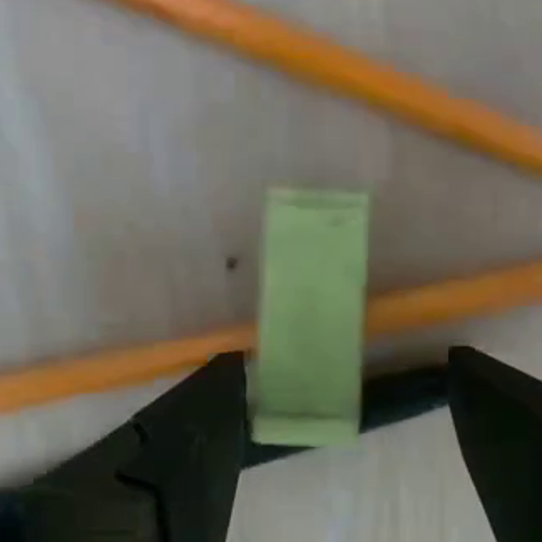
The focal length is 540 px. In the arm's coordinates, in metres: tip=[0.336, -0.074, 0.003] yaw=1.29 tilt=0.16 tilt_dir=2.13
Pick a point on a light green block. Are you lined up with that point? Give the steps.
Light green block: at (310, 308)
Spot straight below the gripper: (342, 365)
Error right in the picture ~ -0.006 m
Error up in the picture ~ 0.013 m
Picture right, in the arm's axes = (cos(yaw), sin(yaw)) = (cos(1.29), sin(1.29)) = (0.277, 0.961)
Picture up, in the arm's axes = (-sin(yaw), cos(yaw)) = (-0.961, 0.277)
Move = error right * picture right + error up * picture up = -0.006 * (0.277, 0.961) + 0.013 * (-0.961, 0.277) = (-0.014, -0.002) m
Target = tip + move = (0.336, -0.074) + (-0.014, -0.002) = (0.322, -0.076) m
Length of the move = sqrt((-0.014)**2 + (-0.002)**2) = 0.014 m
Lined up (within 0.02 m)? 0.014 < 0.02, so yes
